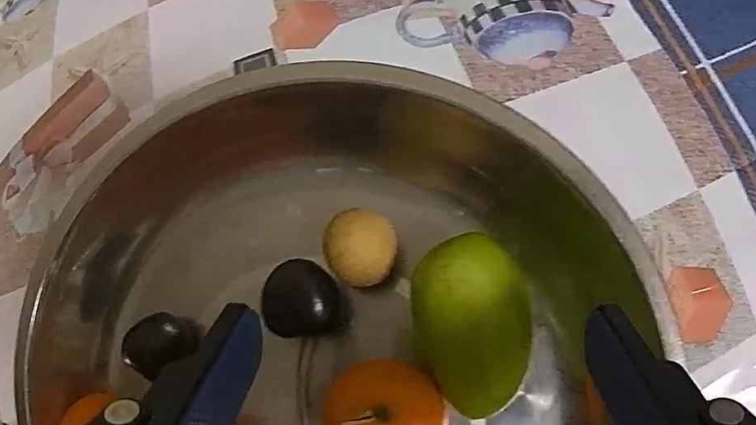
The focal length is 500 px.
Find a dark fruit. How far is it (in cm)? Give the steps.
Location: (301, 297)
Edge pixels: (300, 259), (303, 337)
Apparent size = √((303 − 300)² + (337 − 259)²) = 78 px
Actual size ≈ 2.5 cm
Depth = focal length × actual size ÷ apparent size = 500 × 2.5 ÷ 78 = 16.0 cm
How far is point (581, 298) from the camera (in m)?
0.153
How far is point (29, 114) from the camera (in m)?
0.207
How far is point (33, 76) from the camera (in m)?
0.215
